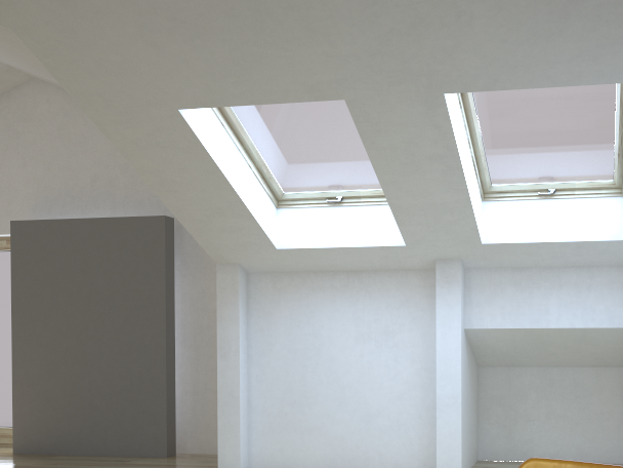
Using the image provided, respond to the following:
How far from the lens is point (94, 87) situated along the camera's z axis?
570 cm

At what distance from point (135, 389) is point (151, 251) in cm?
129

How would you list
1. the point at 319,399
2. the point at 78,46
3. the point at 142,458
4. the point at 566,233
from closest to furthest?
the point at 78,46, the point at 566,233, the point at 319,399, the point at 142,458

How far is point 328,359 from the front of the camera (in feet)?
24.7

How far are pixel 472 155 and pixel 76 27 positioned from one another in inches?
105

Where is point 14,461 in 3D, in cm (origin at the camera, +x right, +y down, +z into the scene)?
(-268, 206, 837)

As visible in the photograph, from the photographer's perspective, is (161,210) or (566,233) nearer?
(566,233)

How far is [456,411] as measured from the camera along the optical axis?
22.9 feet

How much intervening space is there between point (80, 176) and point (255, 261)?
104 inches

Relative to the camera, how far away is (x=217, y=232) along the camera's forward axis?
7.20 meters

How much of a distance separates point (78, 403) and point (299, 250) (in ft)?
9.69

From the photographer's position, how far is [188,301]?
29.1 ft

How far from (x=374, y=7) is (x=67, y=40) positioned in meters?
1.75

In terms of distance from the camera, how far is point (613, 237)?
6.55 meters

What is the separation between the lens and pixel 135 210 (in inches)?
360

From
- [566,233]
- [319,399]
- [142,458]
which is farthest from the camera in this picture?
[142,458]

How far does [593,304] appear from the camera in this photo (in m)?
6.91

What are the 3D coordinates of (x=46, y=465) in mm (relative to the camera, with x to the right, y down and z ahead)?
(-2314, 2024, 8050)

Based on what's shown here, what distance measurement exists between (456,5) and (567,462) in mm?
2718

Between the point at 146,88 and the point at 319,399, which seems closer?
the point at 146,88

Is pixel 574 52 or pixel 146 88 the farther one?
pixel 146 88

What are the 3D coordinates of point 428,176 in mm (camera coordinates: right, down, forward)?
(780, -382, 6086)

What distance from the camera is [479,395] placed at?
7924 millimetres
